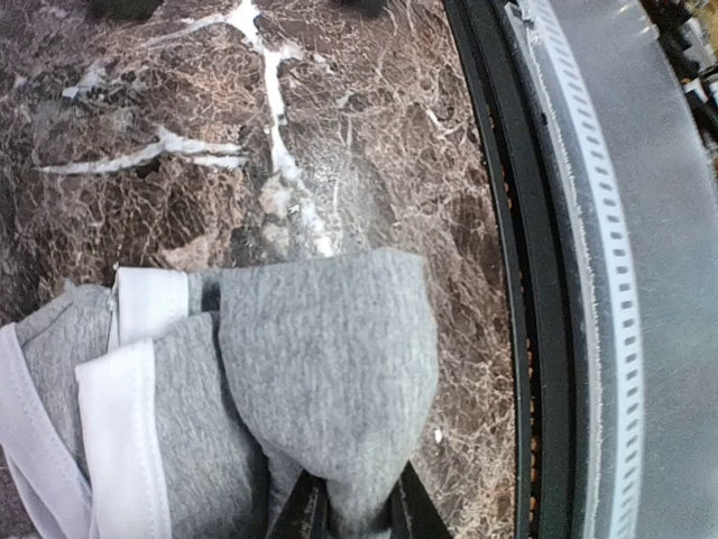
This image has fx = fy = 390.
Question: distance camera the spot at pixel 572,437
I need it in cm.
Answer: 16

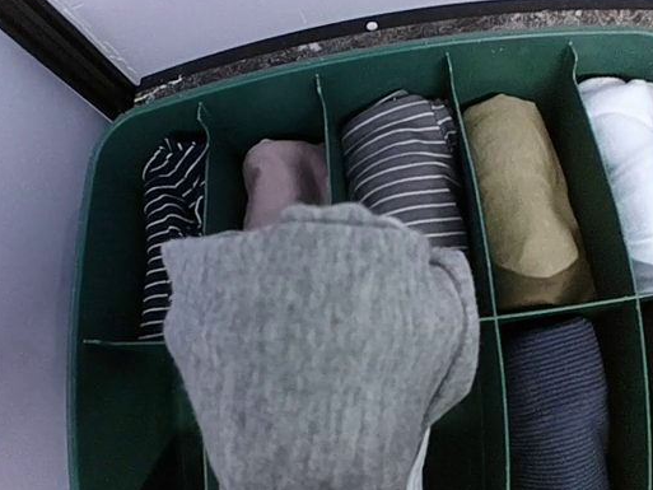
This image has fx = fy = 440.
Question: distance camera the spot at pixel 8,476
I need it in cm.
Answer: 21

